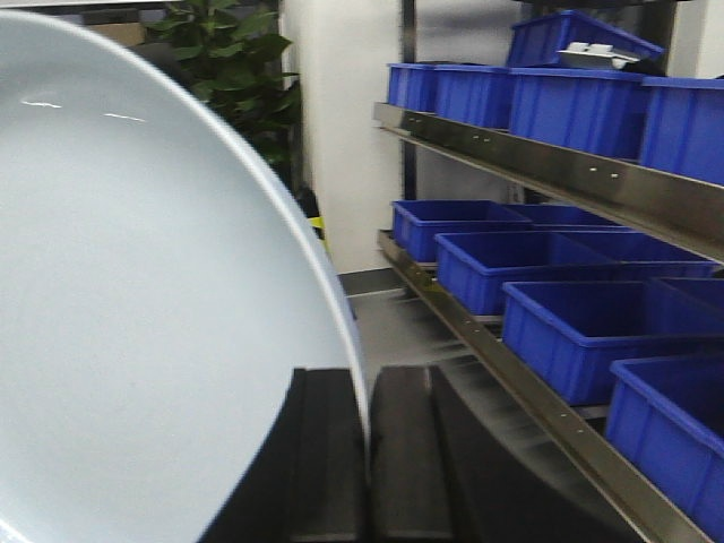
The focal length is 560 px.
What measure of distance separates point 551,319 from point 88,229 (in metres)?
1.309

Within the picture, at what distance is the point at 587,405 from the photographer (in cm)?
130.3

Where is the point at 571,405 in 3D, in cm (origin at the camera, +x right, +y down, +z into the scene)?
(49.4, 35.5, 130.7)

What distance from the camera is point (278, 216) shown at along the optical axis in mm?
129

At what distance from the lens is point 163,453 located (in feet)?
0.511

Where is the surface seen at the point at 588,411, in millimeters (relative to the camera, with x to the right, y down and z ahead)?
(523, 362, 1284)

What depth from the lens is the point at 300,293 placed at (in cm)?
13.6

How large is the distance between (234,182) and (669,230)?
0.952 meters

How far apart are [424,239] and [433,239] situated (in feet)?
0.114

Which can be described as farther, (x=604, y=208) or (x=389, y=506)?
(x=604, y=208)

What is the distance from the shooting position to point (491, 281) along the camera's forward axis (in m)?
1.699

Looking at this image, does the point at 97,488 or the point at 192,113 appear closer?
the point at 192,113

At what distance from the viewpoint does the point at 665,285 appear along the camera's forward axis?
60.78 inches

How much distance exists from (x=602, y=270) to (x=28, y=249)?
1766mm

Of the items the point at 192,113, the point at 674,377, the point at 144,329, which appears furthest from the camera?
the point at 674,377

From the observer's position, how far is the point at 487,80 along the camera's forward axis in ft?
5.174

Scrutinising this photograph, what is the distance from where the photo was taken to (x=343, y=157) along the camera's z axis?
2.490 m

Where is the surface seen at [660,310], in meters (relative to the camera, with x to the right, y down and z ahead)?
(0.815, 0.158, 1.529)

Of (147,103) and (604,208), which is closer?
(147,103)

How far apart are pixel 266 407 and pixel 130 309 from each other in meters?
0.046

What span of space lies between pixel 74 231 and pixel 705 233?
36.37 inches

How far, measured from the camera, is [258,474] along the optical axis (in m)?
0.077

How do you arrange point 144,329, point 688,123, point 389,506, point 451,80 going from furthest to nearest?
point 451,80, point 688,123, point 144,329, point 389,506
